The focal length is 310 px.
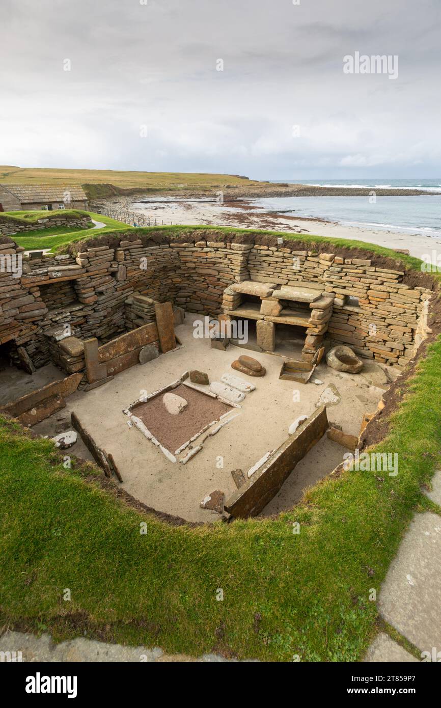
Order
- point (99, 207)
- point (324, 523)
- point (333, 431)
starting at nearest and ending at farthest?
point (324, 523)
point (333, 431)
point (99, 207)

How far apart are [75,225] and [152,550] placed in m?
20.3

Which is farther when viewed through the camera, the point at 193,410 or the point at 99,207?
the point at 99,207

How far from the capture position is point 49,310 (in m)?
10.8

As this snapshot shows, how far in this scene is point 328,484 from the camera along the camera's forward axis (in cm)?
477

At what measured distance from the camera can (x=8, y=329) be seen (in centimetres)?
941

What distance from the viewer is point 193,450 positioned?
296 inches

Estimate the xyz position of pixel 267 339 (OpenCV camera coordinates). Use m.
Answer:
(1.78, -0.55, 11.77)

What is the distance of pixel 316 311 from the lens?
10719 mm

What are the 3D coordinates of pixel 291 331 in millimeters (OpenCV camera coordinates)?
(2984, -952, 13078)

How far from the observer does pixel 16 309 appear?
9.49m

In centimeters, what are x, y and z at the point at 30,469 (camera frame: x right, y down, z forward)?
(-288, 176, 472)

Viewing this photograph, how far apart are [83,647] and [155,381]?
7.43m

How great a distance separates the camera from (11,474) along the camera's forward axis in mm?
4590

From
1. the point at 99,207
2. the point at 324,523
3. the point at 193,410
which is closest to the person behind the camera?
the point at 324,523

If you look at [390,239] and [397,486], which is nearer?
[397,486]

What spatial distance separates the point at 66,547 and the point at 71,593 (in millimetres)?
518

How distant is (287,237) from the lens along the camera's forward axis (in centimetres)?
1290

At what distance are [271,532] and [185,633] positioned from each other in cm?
146

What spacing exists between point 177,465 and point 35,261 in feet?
28.6

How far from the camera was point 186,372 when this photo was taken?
10.4 m

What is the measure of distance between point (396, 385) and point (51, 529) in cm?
701

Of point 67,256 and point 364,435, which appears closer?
point 364,435
